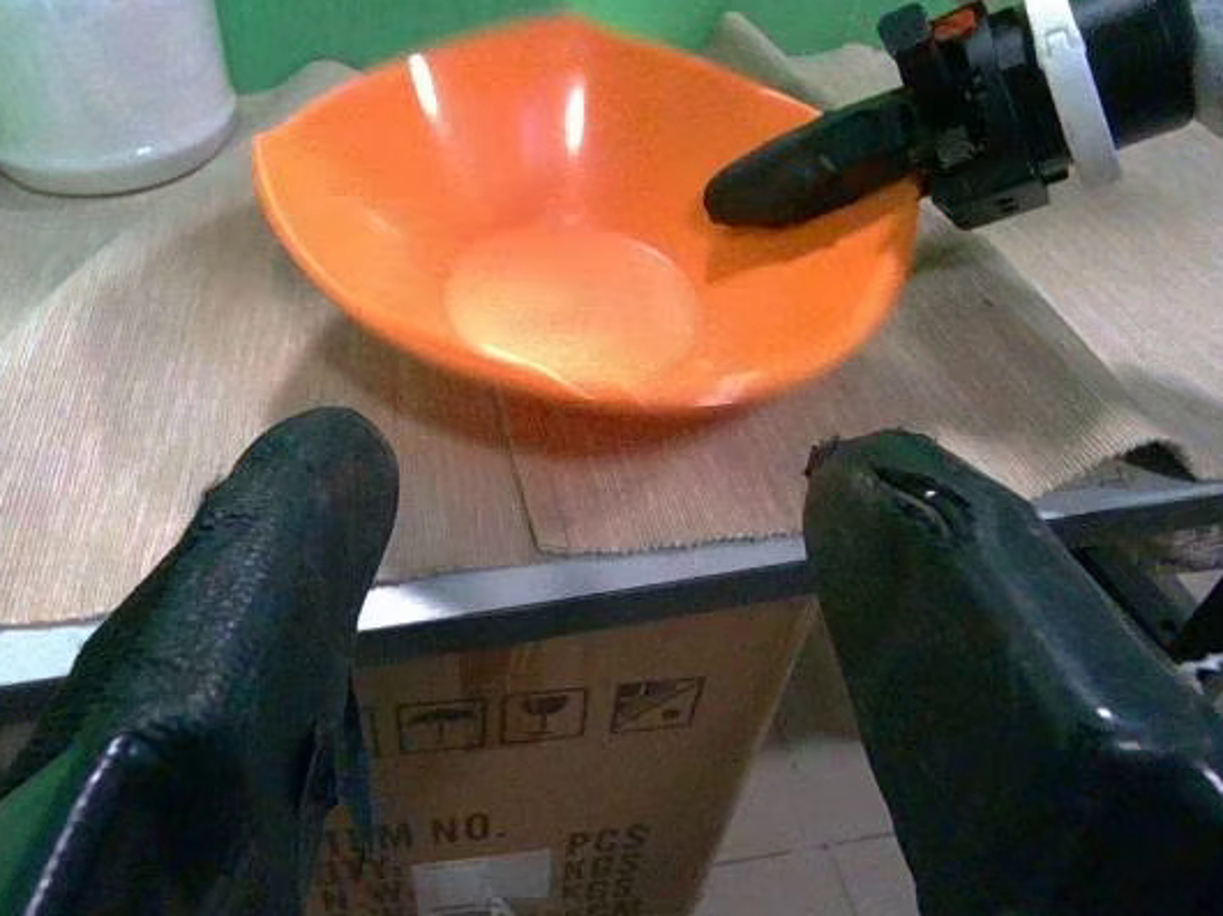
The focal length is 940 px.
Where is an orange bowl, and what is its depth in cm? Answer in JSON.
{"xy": [492, 194], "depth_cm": 35.4}
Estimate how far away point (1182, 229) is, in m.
0.377
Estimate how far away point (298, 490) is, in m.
0.079
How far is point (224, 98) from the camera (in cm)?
42.1
